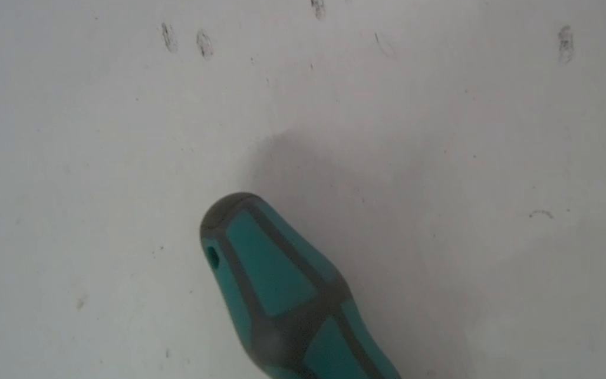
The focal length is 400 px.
Can you tell how far point (536, 203) is from the camera? (in centimeters) Just the number. 11
Depth order question: does point (389, 263) come after point (66, 212) going away from the camera? (yes/no) no
Tell me the distance from the viewpoint to point (589, 172). (in centimeters) Just the number. 11
How far does the camera sit from point (440, 270)? (in centimeters) Just the number. 11
Point (466, 237) and point (66, 212): distance? (in centimeters) Just the number. 13
Point (466, 237) is how far from the camera? (in centimeters) Just the number. 11
Report the depth value at point (411, 32). (in centimeters) Just the number. 12
